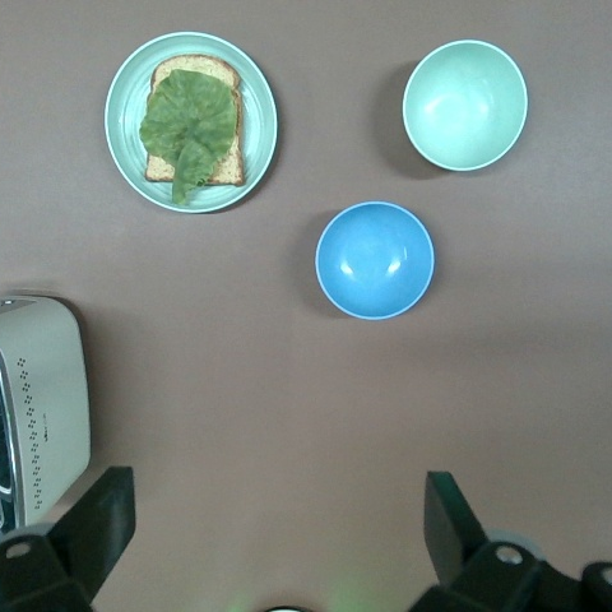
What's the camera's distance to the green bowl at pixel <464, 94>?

57.4 cm

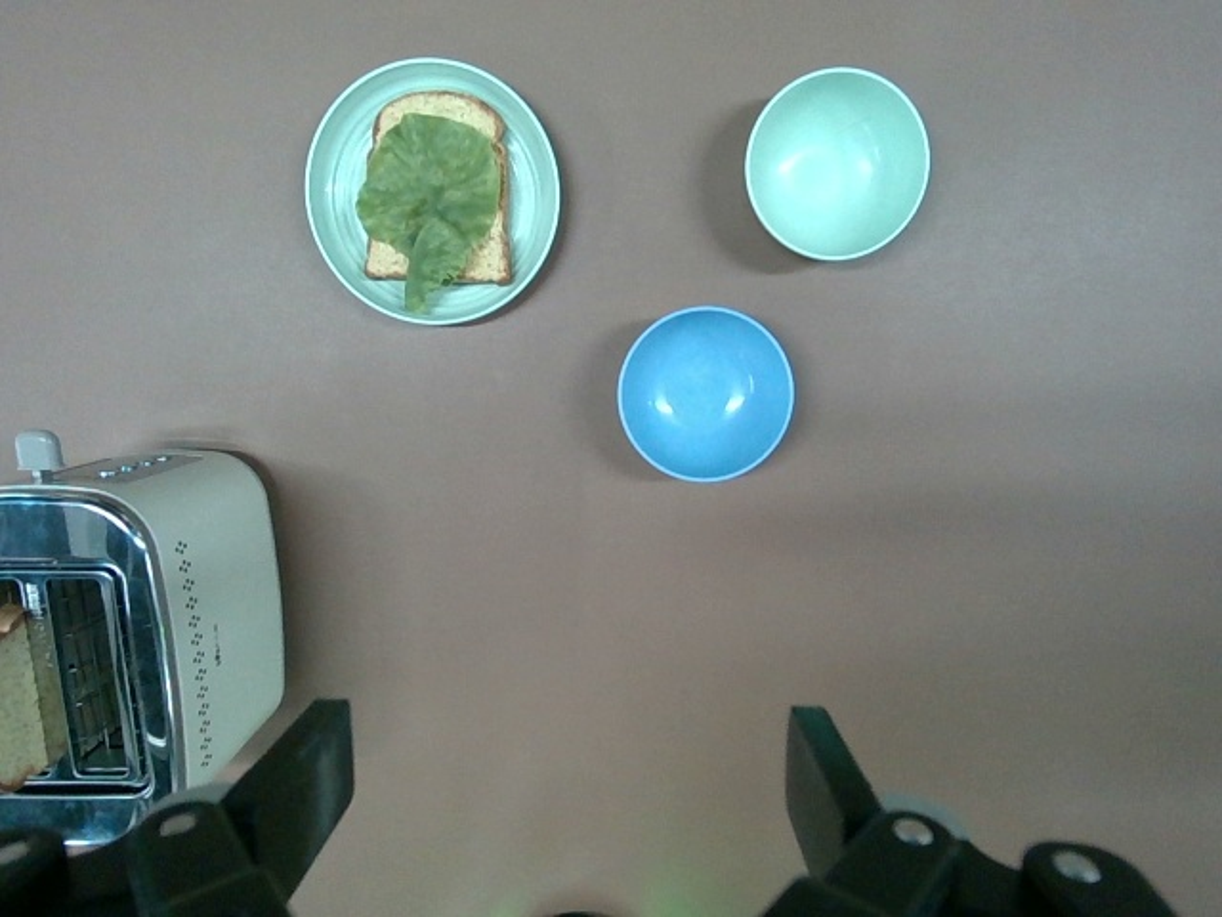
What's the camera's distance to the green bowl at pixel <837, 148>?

58.1 cm

